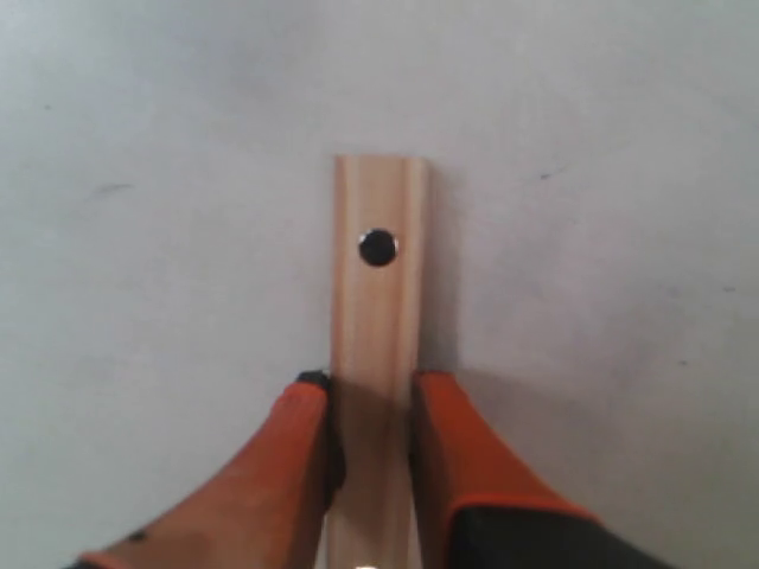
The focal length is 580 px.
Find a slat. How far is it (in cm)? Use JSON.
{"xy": [381, 190], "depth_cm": 10.6}
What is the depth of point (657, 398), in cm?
13.3
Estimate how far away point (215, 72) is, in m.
0.112
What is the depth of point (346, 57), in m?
0.112
